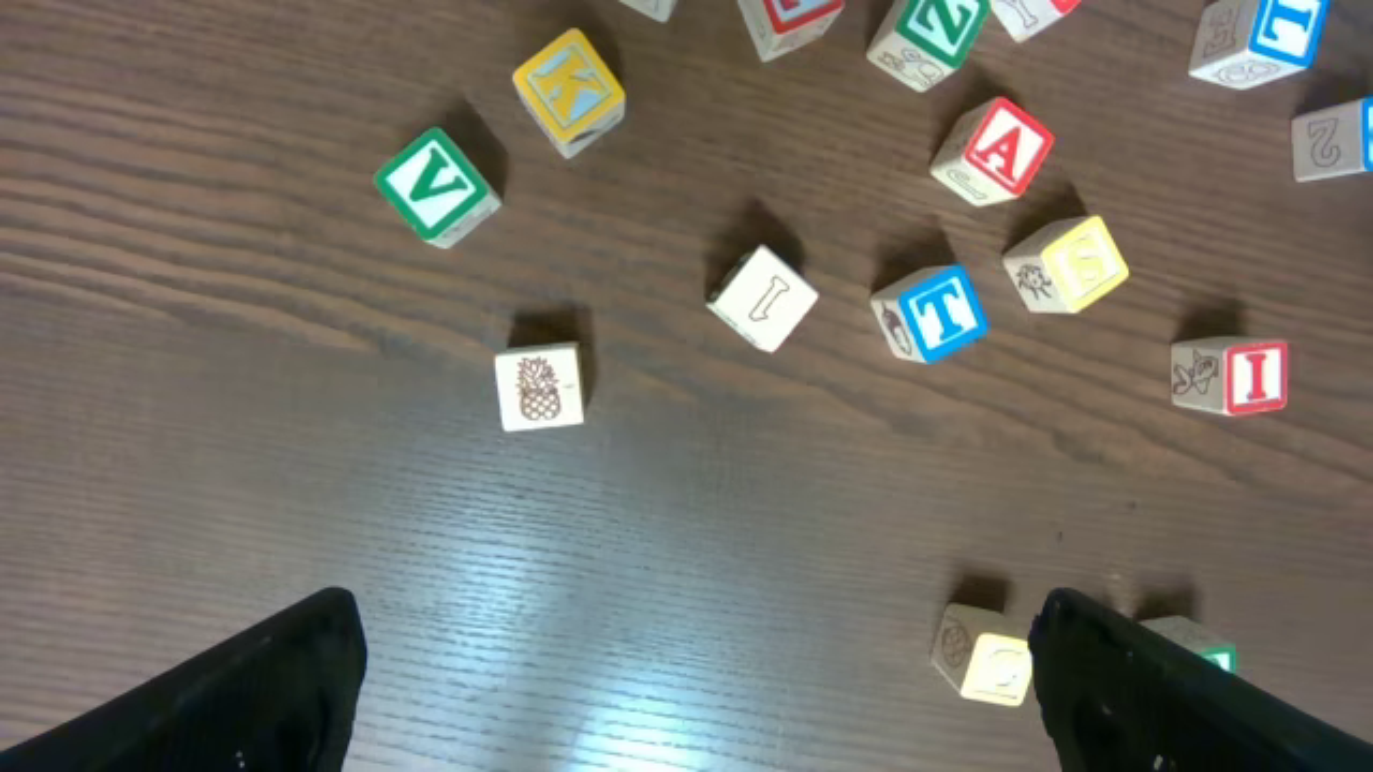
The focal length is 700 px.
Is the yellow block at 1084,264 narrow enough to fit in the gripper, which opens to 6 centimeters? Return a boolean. True
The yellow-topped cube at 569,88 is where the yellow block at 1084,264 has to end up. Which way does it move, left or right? left
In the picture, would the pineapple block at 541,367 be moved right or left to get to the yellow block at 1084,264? right
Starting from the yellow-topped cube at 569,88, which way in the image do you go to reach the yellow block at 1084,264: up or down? down
